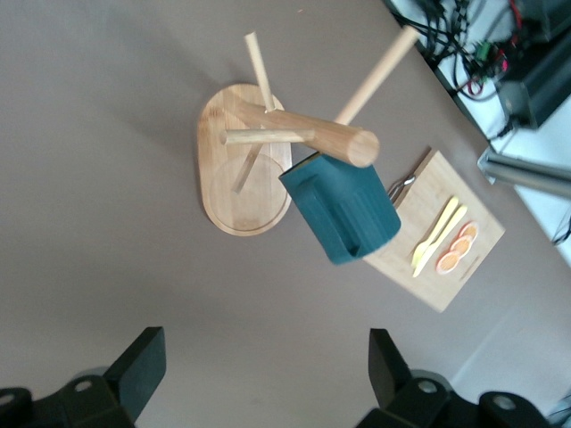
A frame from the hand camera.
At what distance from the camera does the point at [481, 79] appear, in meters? 0.611m.
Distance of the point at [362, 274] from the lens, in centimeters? 67.9cm.
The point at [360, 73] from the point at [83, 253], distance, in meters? 0.472m.
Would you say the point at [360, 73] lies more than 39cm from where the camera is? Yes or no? Yes.
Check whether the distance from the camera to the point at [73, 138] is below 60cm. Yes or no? Yes.
